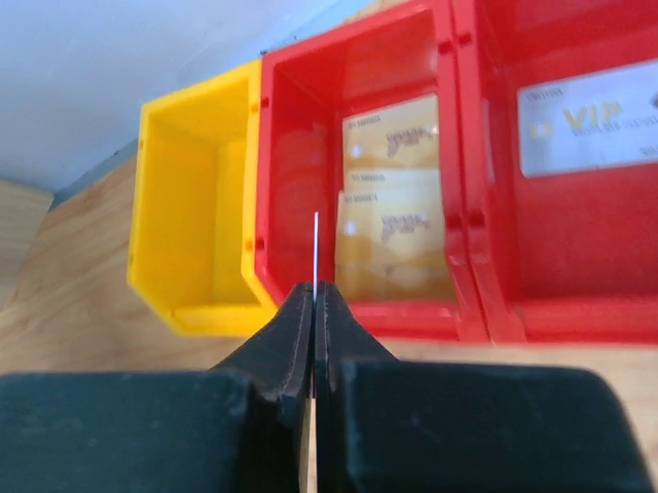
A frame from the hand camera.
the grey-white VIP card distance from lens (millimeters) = 243
